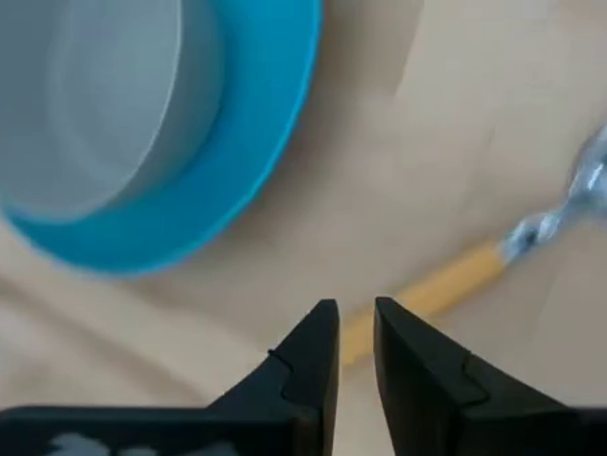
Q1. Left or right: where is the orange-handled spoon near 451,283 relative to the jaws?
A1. right

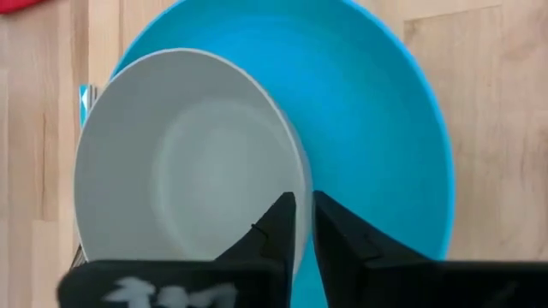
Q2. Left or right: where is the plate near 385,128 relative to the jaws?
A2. right

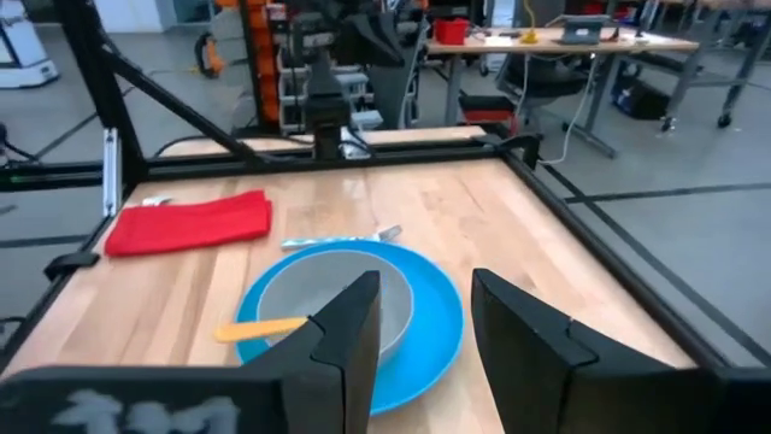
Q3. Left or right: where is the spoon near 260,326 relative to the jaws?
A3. left

